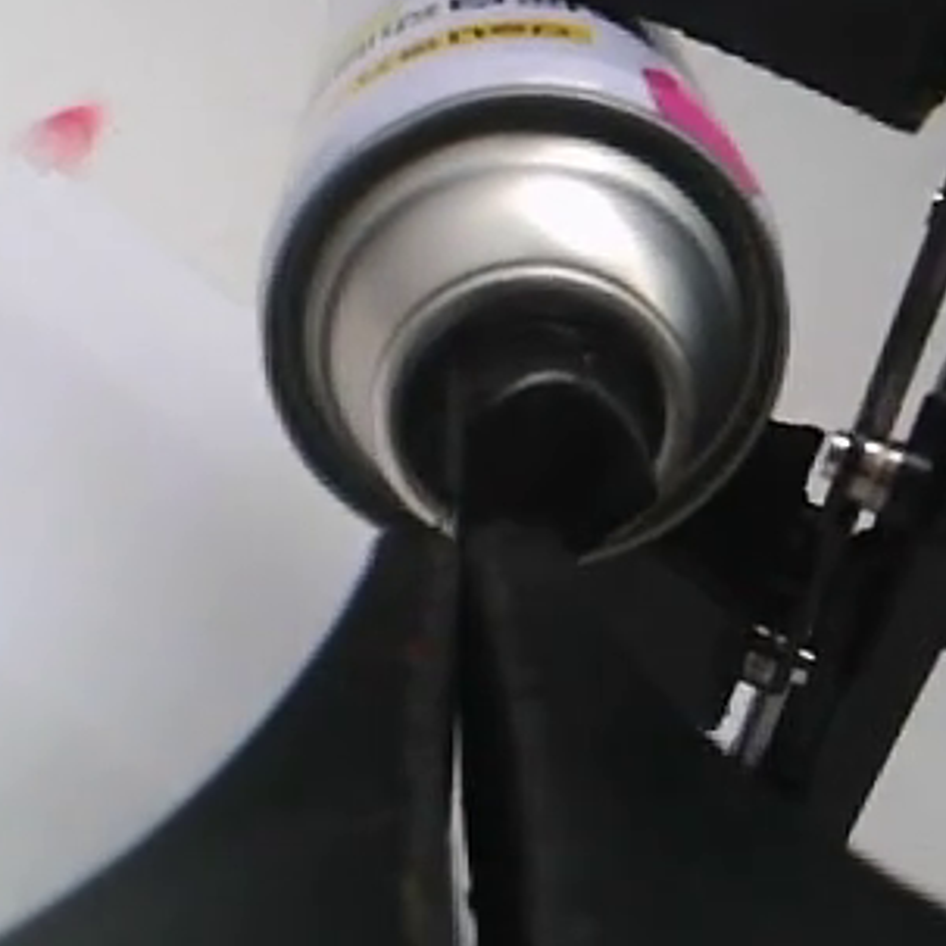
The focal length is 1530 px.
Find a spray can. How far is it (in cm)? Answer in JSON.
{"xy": [519, 198], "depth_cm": 16.1}
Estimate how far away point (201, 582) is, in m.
0.330
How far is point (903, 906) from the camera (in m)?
0.066
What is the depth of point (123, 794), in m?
0.297
